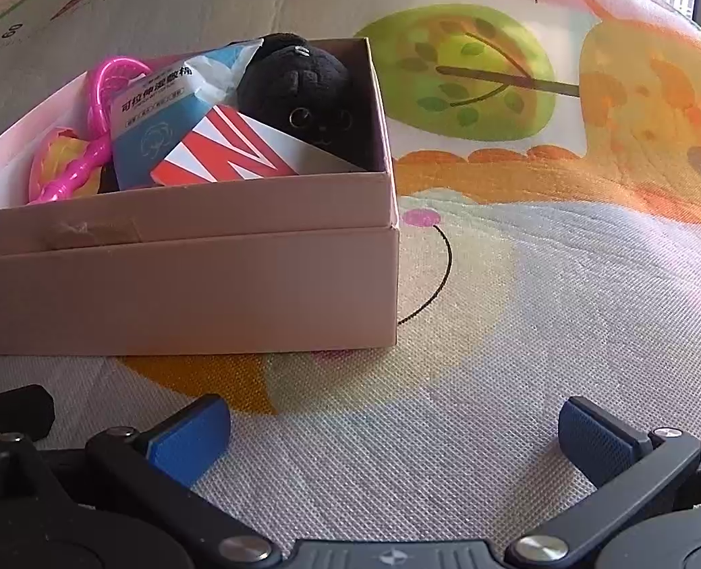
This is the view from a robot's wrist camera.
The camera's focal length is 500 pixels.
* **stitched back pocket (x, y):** not in this picture
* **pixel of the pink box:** column 171, row 273
